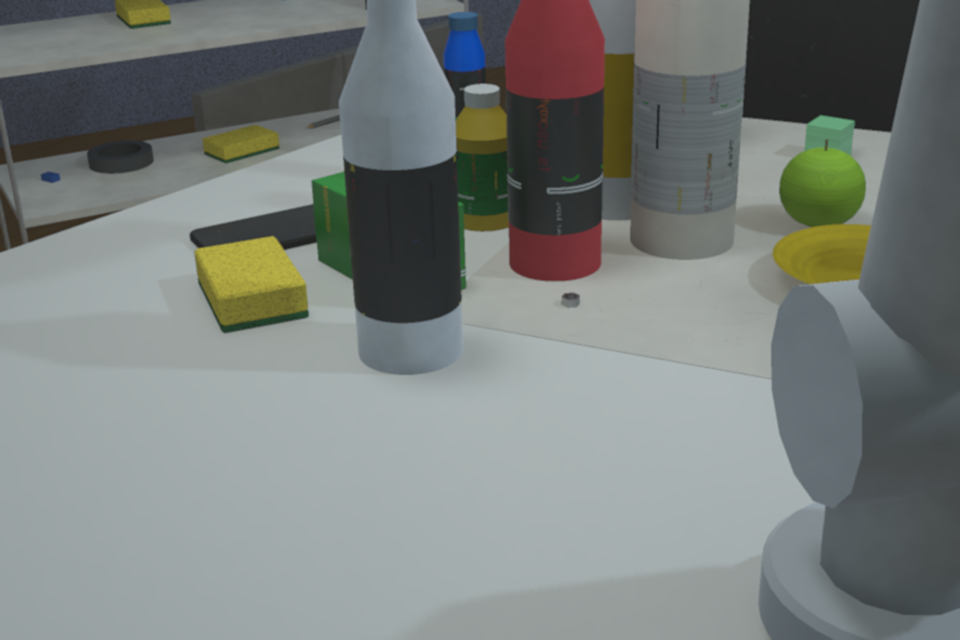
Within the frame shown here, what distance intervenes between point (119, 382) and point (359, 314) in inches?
6.84

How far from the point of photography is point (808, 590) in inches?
23.99

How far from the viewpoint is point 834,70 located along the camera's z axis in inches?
58.69

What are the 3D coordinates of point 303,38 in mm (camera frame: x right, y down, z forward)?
(-592, -944, 4288)

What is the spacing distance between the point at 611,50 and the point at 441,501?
0.483 meters

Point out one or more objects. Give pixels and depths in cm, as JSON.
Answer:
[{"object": "nut", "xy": [570, 300], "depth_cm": 97.5}, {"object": "cube", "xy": [830, 131], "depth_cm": 124.6}]

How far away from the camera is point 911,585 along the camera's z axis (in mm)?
584

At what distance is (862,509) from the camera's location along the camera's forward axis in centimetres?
58.3

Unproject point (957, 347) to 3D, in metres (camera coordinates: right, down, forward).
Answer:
(0.195, 0.011, 0.522)

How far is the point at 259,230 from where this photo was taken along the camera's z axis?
3.670 ft

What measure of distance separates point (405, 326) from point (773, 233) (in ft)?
1.273

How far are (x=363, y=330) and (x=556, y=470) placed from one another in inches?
7.57

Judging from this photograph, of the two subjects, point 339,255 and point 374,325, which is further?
point 339,255

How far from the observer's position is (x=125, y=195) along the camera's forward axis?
6.887ft

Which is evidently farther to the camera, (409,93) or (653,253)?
(653,253)

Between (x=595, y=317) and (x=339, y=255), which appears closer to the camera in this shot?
(x=595, y=317)

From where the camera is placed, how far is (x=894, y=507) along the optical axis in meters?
0.571

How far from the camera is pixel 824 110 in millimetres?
1517
